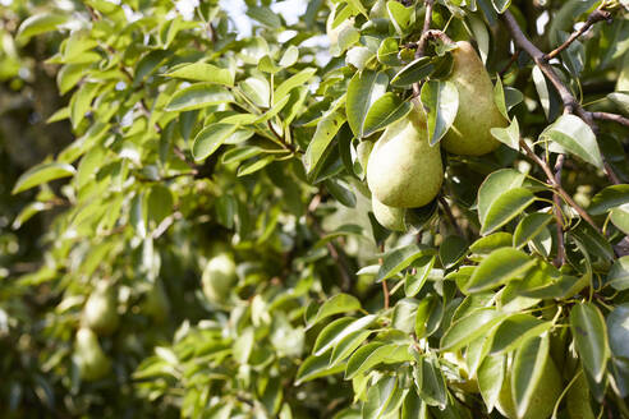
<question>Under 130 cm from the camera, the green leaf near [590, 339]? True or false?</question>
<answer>True.</answer>
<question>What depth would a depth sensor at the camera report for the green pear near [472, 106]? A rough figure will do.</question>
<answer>86 cm.</answer>
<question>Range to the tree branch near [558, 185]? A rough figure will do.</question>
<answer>80 cm.</answer>
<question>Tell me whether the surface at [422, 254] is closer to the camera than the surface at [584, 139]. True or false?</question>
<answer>False.</answer>
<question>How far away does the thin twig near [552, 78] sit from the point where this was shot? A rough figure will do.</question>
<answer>87 cm.</answer>
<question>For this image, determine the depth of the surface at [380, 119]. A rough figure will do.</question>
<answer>86 cm.</answer>
